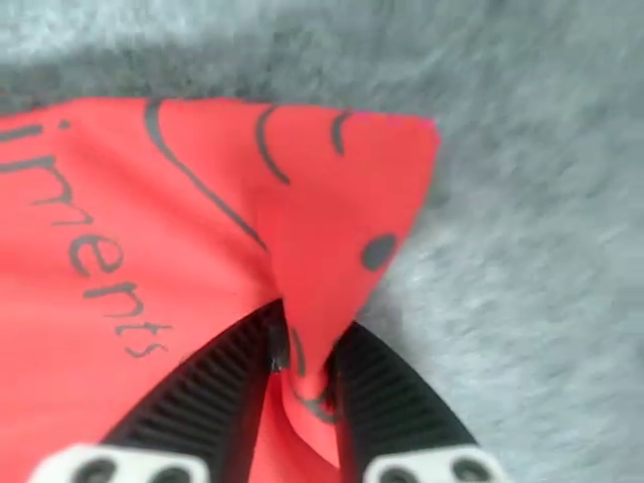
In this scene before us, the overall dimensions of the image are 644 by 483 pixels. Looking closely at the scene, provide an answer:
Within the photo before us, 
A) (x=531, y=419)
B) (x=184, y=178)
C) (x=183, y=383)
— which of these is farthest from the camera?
(x=531, y=419)

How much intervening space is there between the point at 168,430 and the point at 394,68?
0.10m

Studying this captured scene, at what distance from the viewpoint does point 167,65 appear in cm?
11.2

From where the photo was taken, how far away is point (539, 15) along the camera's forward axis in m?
0.11

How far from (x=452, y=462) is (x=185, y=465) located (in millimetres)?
44

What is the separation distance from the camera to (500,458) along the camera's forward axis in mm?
186

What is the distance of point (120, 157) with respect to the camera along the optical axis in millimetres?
117

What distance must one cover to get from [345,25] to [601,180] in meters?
0.08

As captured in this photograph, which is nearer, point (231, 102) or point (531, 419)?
point (231, 102)

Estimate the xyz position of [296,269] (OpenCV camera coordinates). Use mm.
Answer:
(-10, 8, 126)

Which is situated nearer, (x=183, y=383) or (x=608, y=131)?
(x=183, y=383)

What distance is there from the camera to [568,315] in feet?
0.49

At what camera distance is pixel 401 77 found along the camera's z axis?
114 millimetres

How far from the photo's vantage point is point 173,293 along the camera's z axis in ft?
0.44

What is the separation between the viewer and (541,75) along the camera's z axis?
0.11 metres

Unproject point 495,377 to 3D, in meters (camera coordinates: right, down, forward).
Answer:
(0.059, 0.049, 0.163)

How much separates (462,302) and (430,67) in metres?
0.07

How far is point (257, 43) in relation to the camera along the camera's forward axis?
110 millimetres

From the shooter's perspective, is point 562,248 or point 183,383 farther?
point 562,248

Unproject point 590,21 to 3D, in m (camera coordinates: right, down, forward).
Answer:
(0.062, -0.053, 0.108)

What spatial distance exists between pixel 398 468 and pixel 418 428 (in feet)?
0.04

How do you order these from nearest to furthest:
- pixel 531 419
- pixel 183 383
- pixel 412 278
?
1. pixel 183 383
2. pixel 412 278
3. pixel 531 419

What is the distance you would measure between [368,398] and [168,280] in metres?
0.07
